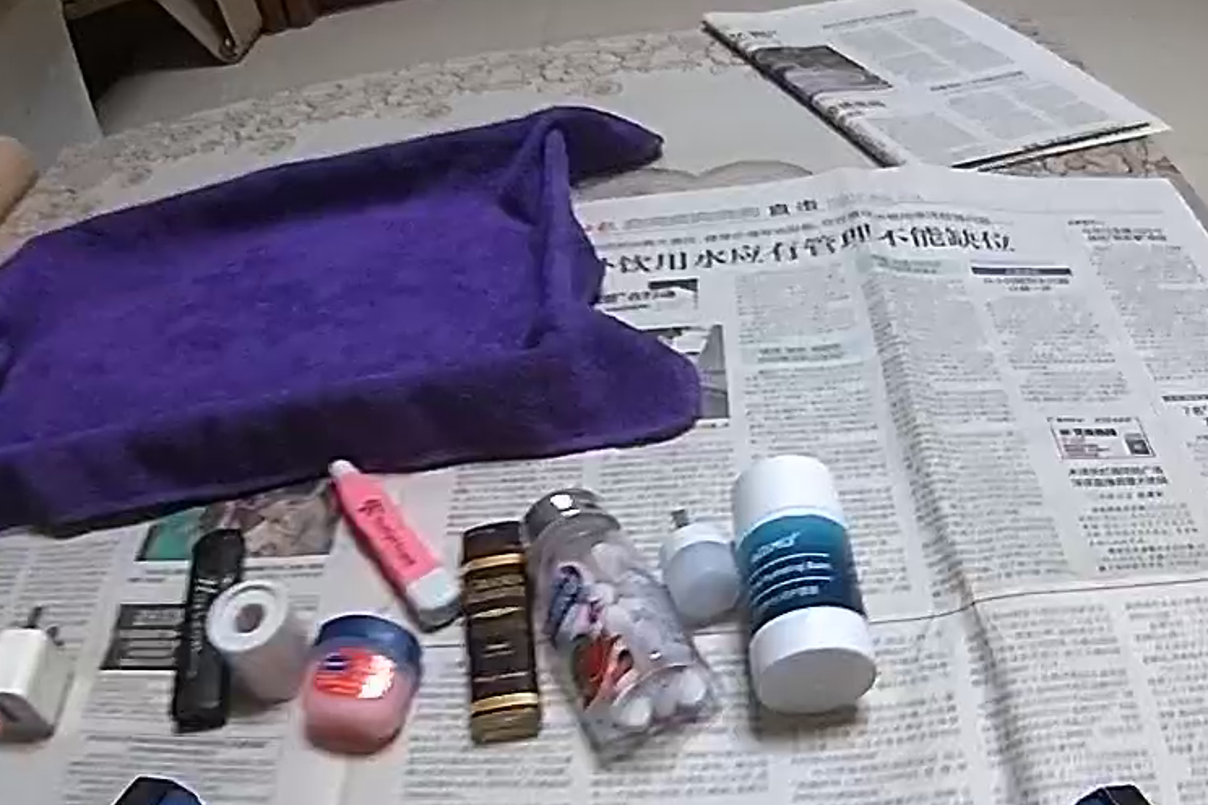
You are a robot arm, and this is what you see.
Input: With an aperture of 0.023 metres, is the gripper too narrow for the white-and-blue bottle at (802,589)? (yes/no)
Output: yes
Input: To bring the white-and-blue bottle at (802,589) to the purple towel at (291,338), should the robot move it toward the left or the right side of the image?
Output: left
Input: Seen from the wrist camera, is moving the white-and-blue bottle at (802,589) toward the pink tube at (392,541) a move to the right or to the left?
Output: left
